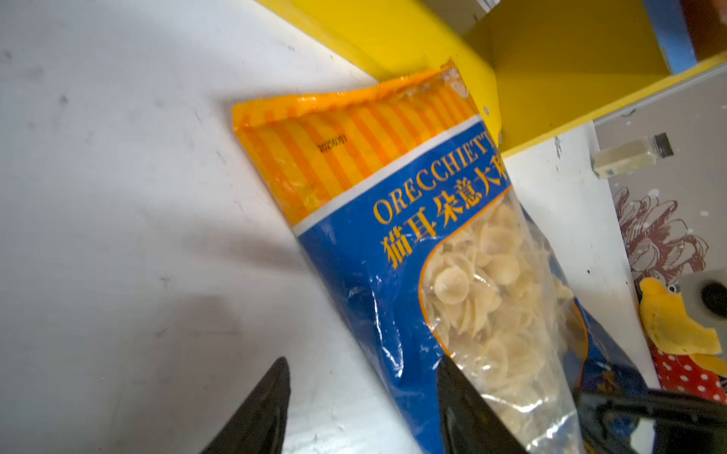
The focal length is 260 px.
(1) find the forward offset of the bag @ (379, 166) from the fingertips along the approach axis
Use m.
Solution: 0.069 meters
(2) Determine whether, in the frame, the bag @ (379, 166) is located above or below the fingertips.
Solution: above
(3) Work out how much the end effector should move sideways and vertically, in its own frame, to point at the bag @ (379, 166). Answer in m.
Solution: right: 0.009 meters, up: 0.052 meters
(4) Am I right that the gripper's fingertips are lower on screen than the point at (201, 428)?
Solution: no
